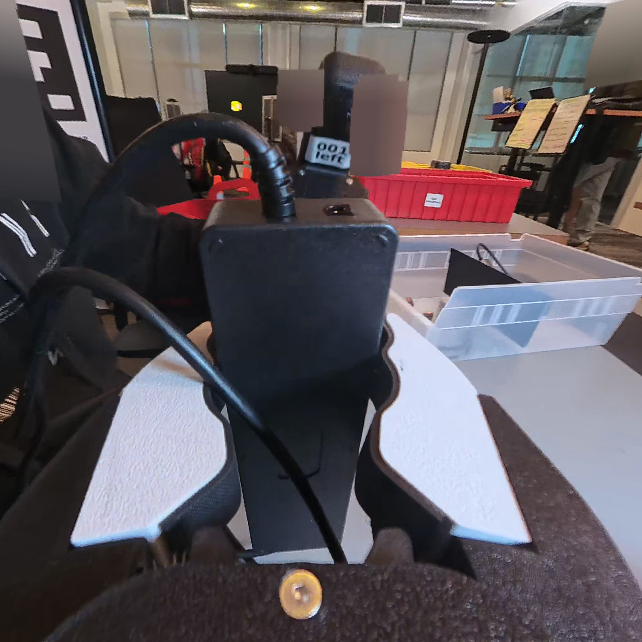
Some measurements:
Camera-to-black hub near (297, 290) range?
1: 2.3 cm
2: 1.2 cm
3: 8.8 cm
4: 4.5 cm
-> 3
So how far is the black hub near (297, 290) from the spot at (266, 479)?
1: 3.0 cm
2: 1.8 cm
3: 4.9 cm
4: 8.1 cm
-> 4
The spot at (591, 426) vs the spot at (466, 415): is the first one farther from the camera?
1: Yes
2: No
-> 1
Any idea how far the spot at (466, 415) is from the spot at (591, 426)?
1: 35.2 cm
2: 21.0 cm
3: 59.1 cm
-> 1
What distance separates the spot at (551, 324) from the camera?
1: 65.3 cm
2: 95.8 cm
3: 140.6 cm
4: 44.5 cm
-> 4
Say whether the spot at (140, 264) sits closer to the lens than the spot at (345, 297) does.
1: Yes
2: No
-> 2
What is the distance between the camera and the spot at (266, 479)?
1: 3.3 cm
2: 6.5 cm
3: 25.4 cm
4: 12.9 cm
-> 4
